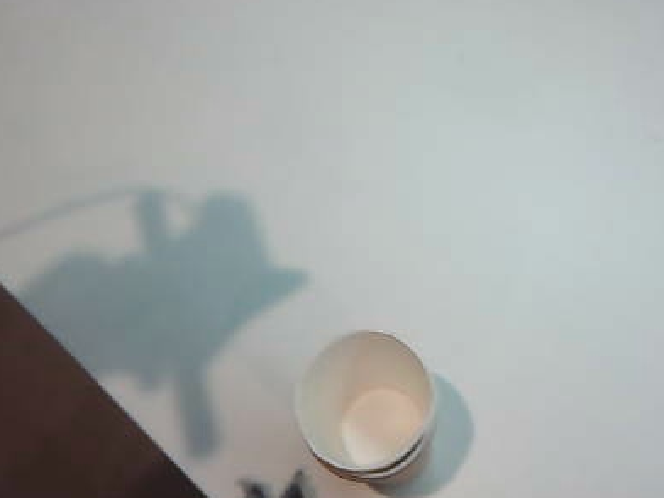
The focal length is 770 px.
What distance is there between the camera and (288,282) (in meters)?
0.578

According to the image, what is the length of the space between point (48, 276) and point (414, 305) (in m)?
0.292

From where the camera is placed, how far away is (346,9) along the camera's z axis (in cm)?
67.6

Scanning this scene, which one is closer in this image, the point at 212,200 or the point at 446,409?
the point at 446,409

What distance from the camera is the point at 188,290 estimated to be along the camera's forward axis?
592 millimetres

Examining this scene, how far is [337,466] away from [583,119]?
1.091ft

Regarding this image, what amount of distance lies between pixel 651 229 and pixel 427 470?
8.95 inches

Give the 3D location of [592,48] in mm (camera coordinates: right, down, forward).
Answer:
(210, -162, 609)

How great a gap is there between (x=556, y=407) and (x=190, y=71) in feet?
1.362

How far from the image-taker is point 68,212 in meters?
0.643

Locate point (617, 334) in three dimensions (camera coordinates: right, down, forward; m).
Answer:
(0.190, 0.057, 0.514)

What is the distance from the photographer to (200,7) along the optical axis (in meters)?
0.712

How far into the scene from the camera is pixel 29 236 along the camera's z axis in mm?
640

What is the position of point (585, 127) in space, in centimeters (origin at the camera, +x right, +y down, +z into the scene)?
(19.4, -9.3, 58.1)

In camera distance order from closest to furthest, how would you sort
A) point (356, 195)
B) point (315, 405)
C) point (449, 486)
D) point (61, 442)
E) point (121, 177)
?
point (315, 405)
point (449, 486)
point (356, 195)
point (121, 177)
point (61, 442)

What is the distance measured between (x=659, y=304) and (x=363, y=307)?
201 mm

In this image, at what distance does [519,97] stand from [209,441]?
348mm

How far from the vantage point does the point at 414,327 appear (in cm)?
54.4

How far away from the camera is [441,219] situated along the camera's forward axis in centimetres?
57.4

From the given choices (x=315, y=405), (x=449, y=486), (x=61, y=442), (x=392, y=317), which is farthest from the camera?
(x=61, y=442)

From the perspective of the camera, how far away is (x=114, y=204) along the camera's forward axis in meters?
0.638

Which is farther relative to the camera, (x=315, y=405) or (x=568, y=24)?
(x=568, y=24)

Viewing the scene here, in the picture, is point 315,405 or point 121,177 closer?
point 315,405
